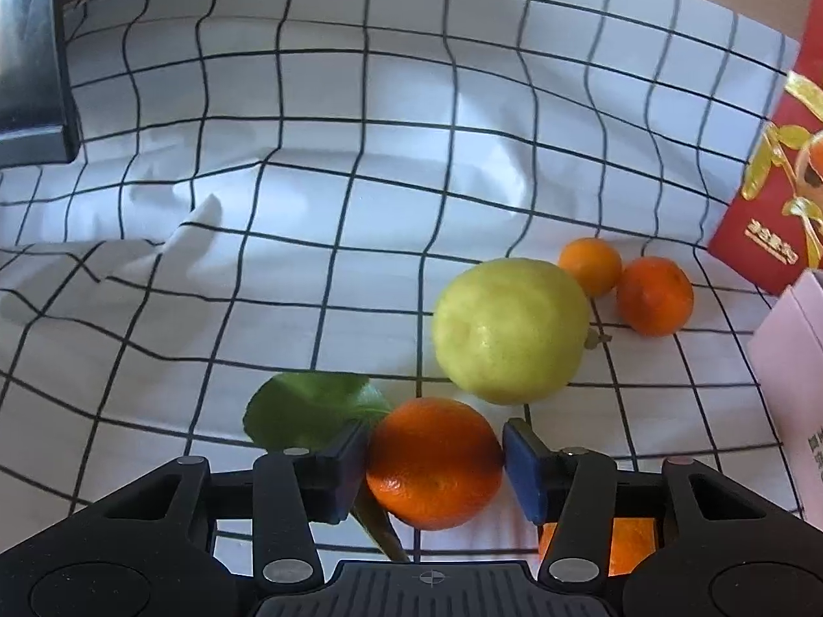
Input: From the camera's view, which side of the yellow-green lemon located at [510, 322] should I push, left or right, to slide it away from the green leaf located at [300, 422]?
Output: left
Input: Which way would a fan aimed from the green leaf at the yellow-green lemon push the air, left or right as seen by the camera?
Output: right
